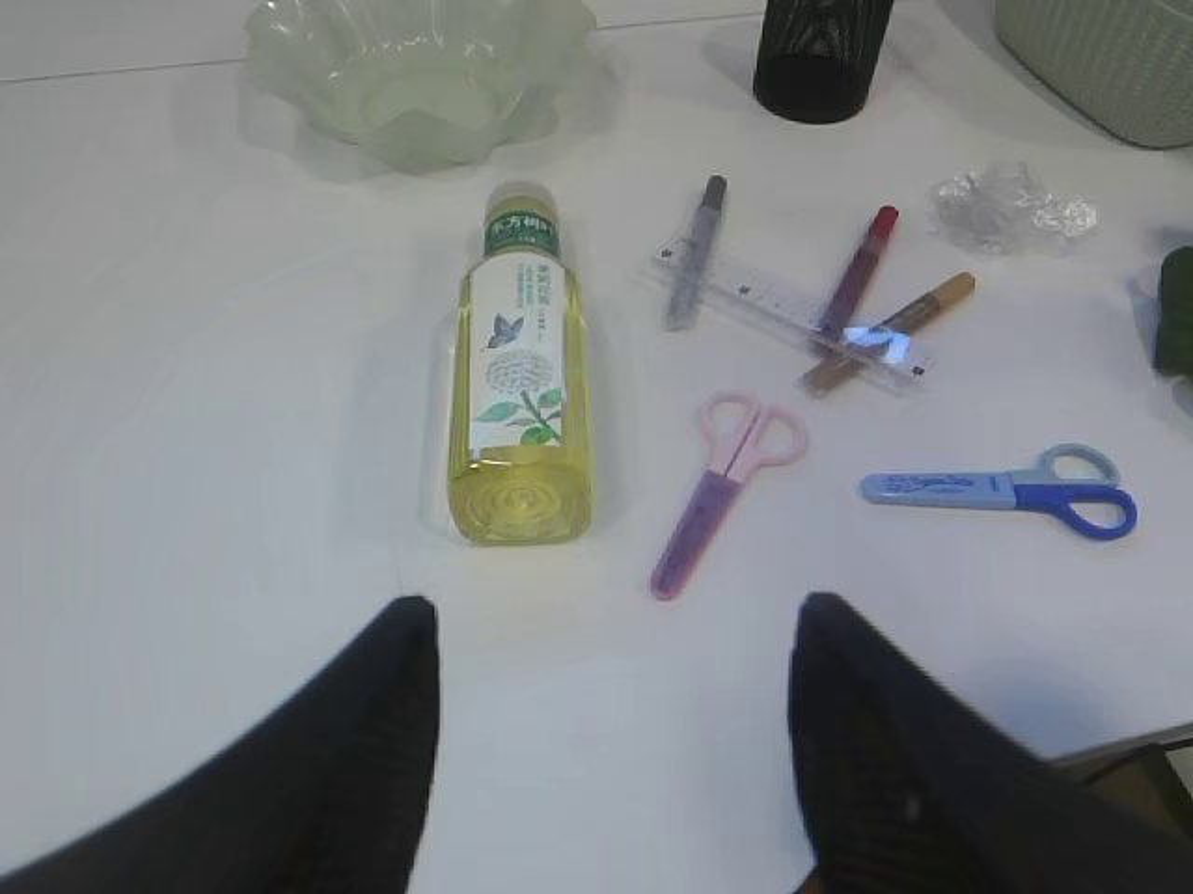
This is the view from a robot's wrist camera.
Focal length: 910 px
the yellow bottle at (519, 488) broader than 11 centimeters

no

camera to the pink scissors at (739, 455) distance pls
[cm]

The depth is 44.1 centimeters.

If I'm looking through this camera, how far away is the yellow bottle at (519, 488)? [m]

0.371 meters, roughly.

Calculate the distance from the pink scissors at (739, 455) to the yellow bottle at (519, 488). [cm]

roughly 12.2 centimeters

